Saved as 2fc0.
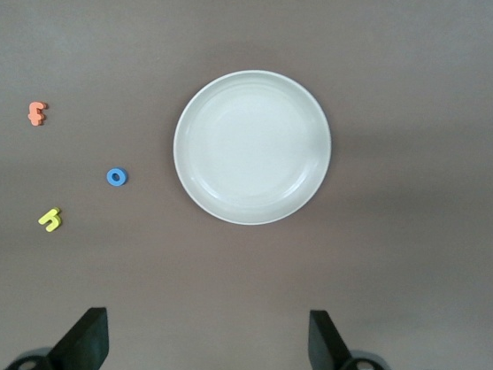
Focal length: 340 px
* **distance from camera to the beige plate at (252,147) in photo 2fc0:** 452 millimeters.
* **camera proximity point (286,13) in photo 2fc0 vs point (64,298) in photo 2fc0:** Point (286,13) in photo 2fc0.
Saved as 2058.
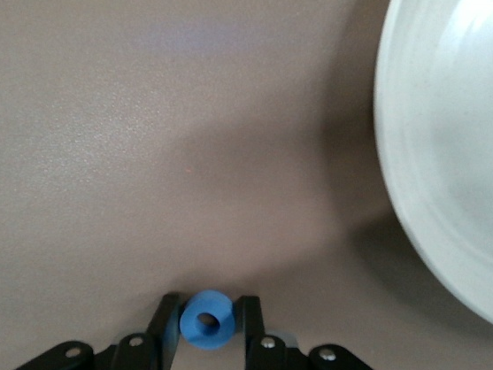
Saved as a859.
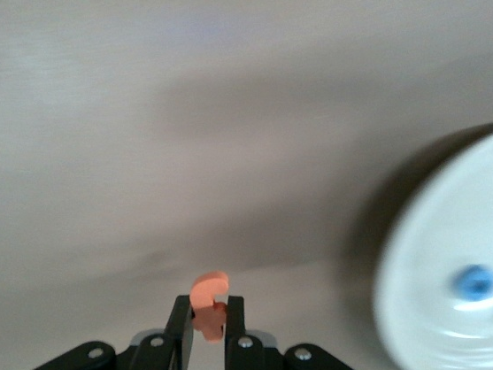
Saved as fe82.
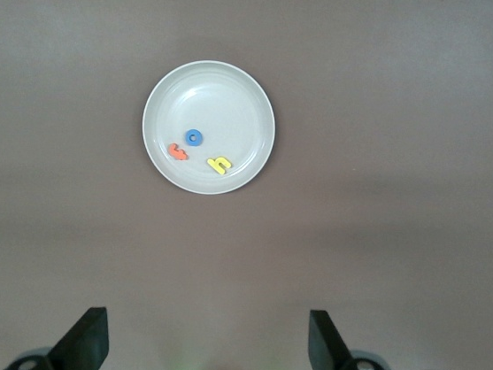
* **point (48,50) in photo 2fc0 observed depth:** 413 millimeters.
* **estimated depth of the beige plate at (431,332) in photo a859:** 240 millimeters.
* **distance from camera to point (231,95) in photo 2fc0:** 428 millimeters.
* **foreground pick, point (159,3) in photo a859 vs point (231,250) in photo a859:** Point (159,3) in photo a859.
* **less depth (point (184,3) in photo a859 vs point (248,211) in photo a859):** Point (184,3) in photo a859.
